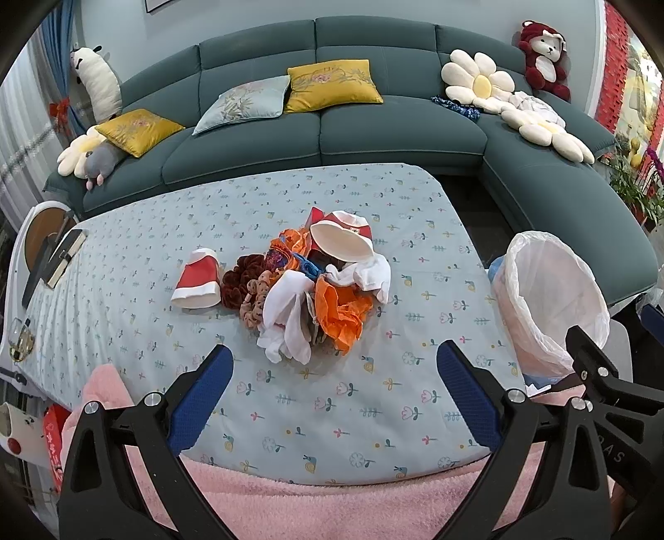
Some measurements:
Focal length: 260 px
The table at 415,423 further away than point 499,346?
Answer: no
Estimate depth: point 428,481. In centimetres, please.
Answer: 19.2 centimetres
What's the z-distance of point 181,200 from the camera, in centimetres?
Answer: 54.0 centimetres
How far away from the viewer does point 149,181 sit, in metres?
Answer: 0.879 metres
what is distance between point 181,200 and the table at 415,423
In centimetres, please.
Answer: 65.6 centimetres
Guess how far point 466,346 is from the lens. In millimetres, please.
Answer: 282 millimetres
